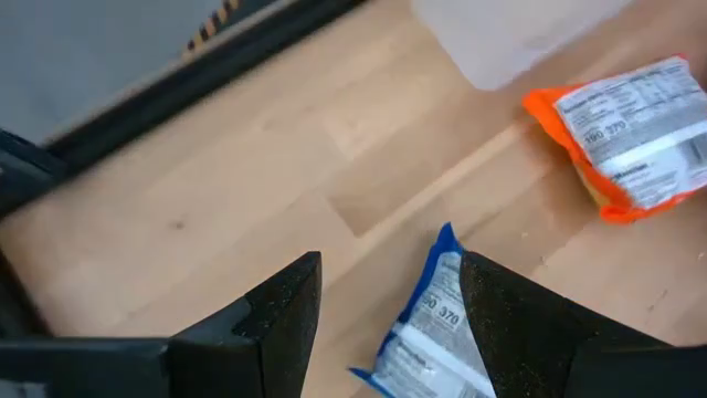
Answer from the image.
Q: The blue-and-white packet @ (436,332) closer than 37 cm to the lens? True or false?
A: true
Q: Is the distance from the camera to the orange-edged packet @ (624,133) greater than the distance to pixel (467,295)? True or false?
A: true
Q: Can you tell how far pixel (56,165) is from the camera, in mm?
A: approx. 229 mm
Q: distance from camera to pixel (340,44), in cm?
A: approx. 27.8 cm
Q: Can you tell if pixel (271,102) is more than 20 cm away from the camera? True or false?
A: true
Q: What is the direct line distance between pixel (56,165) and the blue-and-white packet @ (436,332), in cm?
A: approx. 26.8 cm
